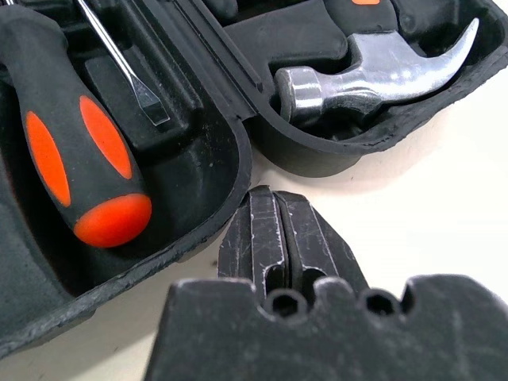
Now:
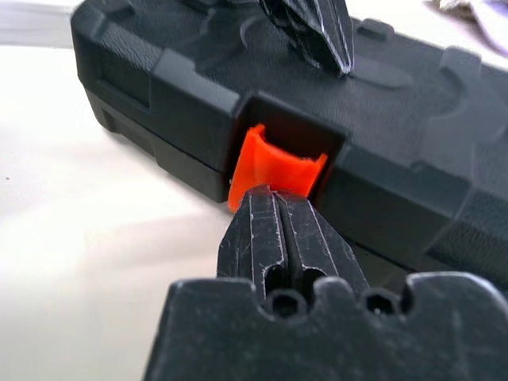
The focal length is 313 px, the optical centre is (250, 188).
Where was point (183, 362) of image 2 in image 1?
on the gripper
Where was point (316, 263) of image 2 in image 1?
on the gripper
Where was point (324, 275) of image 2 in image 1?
on the gripper
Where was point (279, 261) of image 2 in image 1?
on the gripper
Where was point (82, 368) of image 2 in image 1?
out of view
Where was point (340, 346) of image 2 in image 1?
on the gripper
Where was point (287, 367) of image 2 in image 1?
on the gripper
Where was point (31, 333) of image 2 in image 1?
out of view
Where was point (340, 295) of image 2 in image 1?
on the gripper
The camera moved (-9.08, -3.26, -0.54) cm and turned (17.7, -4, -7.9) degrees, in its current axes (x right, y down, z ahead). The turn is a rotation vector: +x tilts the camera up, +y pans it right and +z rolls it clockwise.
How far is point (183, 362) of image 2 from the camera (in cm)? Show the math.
In image 1: it moves with the camera, so can't triangulate
Depth by eye ≈ 4.2 cm
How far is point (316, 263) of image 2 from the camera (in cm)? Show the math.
In image 1: it moves with the camera, so can't triangulate
Depth by eye ≈ 6.2 cm
